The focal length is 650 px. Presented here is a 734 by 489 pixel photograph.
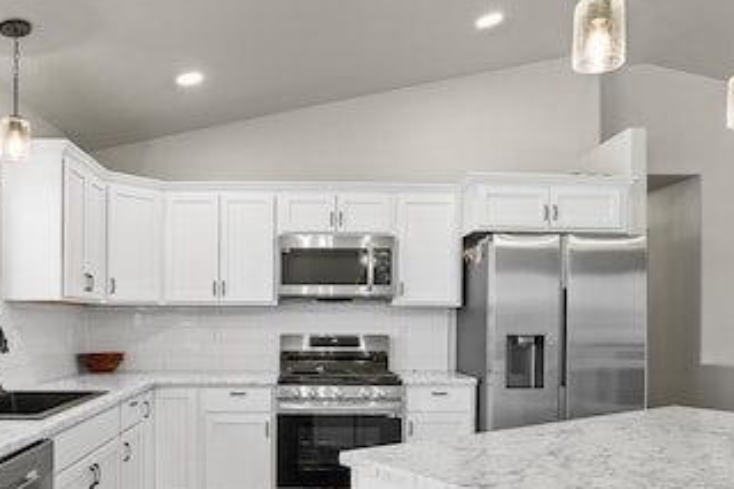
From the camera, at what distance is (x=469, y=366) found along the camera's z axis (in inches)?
172

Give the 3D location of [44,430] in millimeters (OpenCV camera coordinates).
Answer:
(-1131, 650, 2108)

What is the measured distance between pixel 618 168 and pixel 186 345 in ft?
10.5

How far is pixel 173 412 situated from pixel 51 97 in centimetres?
197

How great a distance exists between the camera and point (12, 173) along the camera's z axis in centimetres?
331

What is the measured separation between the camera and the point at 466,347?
14.6 ft

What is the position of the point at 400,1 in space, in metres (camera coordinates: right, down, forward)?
(0.15, -1.24, 3.61)

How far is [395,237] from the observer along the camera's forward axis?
14.7 ft

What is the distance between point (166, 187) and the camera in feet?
14.3

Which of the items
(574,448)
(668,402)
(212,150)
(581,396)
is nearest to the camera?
(574,448)

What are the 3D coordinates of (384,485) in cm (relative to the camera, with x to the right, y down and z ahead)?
(4, 63, 163)

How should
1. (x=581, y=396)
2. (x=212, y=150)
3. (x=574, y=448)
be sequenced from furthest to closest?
(x=212, y=150)
(x=581, y=396)
(x=574, y=448)

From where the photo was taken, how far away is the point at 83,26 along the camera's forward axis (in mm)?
2952

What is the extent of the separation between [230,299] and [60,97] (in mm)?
1606

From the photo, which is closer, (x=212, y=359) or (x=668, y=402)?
(x=212, y=359)

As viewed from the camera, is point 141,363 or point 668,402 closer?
point 141,363

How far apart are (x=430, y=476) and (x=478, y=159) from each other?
3.83m

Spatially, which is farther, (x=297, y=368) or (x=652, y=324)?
(x=652, y=324)

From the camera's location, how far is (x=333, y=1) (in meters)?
3.40

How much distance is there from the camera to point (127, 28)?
3.08m

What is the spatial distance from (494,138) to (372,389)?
7.19 feet

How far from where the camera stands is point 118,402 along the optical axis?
3098 millimetres

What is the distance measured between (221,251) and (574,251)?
7.39 ft
